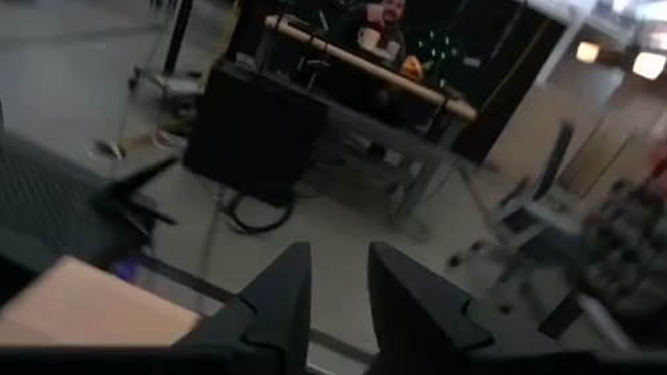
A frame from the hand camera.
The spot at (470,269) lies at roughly two hundred eighty-seven centimetres from the camera.
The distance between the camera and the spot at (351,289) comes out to two hundred ten centimetres.
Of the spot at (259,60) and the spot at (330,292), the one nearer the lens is the spot at (330,292).
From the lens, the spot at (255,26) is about two hundred sixty-seven centimetres away.
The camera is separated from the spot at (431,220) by three hundred twenty-nine centimetres.
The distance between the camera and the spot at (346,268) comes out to two hundred twenty-three centimetres.
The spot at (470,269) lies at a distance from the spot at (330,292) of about one hundred twenty-six centimetres.
